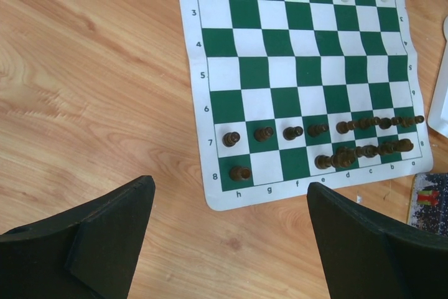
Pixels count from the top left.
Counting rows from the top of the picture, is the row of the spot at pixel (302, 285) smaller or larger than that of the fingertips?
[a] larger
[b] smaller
[a]
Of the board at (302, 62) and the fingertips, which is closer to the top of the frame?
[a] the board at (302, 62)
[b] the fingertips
[a]
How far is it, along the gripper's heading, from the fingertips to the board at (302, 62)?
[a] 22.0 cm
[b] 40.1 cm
[a]
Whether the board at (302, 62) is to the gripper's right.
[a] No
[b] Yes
[b]
